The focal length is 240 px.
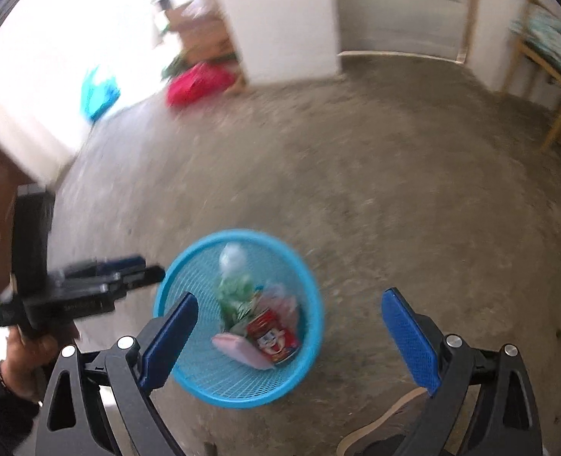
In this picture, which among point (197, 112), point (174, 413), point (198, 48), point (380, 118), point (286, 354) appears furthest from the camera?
point (198, 48)

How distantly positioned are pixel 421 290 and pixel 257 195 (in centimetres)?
40.9

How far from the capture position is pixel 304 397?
35.9 cm

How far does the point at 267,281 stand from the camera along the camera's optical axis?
344 mm

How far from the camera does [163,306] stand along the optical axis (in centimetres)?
32.0

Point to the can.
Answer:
(273, 338)

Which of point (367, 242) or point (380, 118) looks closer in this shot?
point (367, 242)

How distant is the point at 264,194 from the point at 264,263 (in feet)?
0.77

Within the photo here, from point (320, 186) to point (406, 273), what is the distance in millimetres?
263

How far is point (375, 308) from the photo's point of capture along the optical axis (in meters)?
0.40

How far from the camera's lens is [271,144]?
1.969 ft

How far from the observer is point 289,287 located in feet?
1.08

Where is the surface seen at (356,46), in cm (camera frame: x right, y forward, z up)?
(37.2, 88.1, 91.4)

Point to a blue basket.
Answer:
(239,392)

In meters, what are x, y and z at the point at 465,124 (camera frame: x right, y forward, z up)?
(0.584, 0.523, 0.333)

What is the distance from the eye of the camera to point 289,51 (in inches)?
27.49

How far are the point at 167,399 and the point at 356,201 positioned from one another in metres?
0.62

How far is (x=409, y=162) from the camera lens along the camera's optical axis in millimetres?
502

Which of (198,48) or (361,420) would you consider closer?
(361,420)
